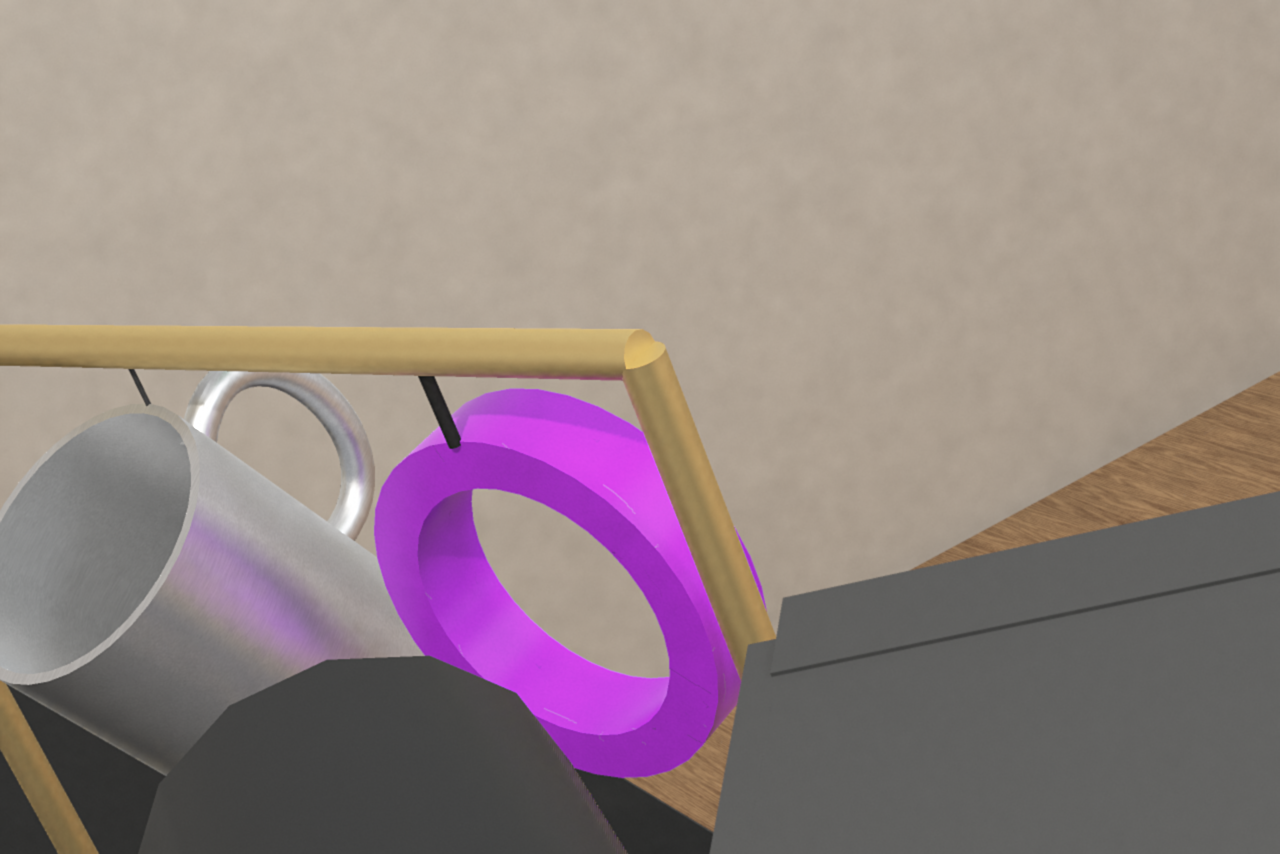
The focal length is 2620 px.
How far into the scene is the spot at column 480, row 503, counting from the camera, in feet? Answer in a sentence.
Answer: The range from the camera to the spot at column 480, row 503 is 9.2 ft.
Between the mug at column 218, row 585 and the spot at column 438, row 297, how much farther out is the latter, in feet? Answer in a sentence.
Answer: The extra depth of the spot at column 438, row 297 over the mug at column 218, row 585 is 6.7 ft.
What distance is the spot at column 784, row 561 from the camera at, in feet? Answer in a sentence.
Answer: The distance from the camera to the spot at column 784, row 561 is 9.8 ft.
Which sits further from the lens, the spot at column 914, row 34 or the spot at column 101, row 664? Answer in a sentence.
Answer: Between the spot at column 101, row 664 and the spot at column 914, row 34, the one lying at greater depth is the spot at column 914, row 34.
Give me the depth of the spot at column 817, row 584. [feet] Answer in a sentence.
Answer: In camera coordinates, the spot at column 817, row 584 has a depth of 9.8 ft.
